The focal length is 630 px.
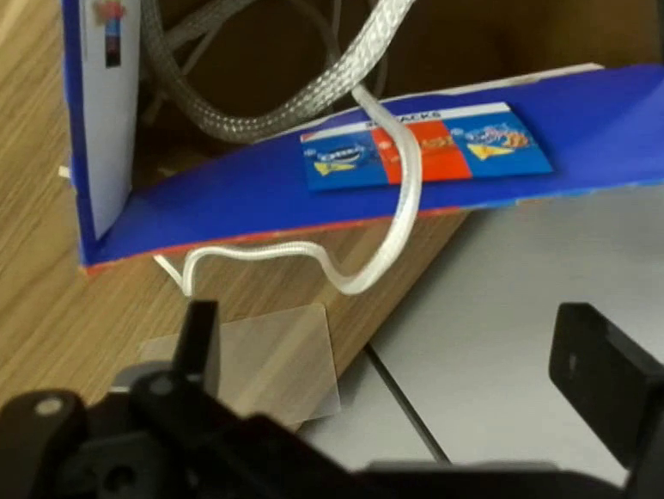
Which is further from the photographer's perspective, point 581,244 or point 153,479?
point 581,244

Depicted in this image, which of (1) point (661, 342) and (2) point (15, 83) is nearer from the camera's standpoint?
(1) point (661, 342)

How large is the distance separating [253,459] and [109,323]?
361 millimetres

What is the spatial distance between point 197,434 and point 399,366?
387 mm

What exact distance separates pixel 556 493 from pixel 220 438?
4.9cm

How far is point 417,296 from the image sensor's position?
500mm

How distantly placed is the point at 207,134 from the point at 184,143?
0.051 ft

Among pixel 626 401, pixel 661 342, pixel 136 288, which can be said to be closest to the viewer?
pixel 626 401

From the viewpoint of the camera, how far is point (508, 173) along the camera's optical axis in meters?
0.20

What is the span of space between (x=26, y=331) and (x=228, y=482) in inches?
14.67

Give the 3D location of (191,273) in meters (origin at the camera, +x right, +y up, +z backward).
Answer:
(-0.095, -0.016, -0.416)

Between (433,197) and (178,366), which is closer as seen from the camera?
(178,366)

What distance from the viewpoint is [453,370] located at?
42.2 cm

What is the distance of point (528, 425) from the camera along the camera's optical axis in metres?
0.35

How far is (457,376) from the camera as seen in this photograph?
16.37 inches

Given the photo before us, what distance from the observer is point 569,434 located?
0.33m

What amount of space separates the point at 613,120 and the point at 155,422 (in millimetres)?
198

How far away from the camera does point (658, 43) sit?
0.27 meters

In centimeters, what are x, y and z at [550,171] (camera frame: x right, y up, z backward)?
(6.9, 2.5, -20.7)

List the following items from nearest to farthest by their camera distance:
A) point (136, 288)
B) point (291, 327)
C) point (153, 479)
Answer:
point (153, 479), point (136, 288), point (291, 327)

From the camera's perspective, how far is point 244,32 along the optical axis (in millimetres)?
382

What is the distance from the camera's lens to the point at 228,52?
0.38 meters

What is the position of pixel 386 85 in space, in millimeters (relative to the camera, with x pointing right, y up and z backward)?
(35, 107, -414)
